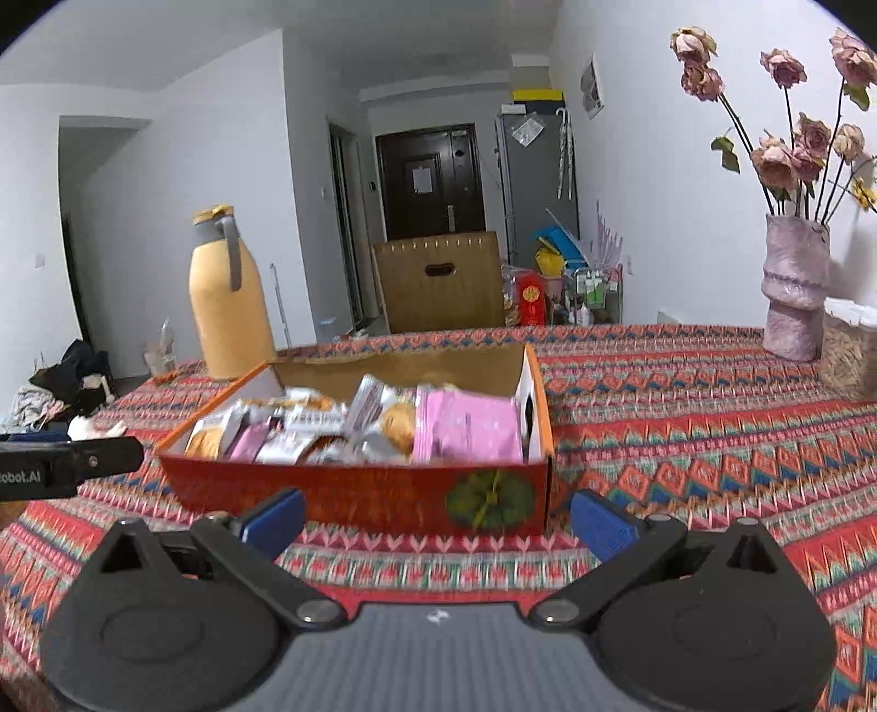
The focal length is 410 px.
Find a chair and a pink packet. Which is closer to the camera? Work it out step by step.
Chair: pixel (438, 285), depth ≈ 122.0 cm
Pink packet: pixel (466, 428), depth ≈ 30.2 cm
Depths: 30.2 < 122.0
Answer: pink packet
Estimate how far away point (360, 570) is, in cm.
25.6
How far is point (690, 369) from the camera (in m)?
0.50
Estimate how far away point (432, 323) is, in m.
1.24
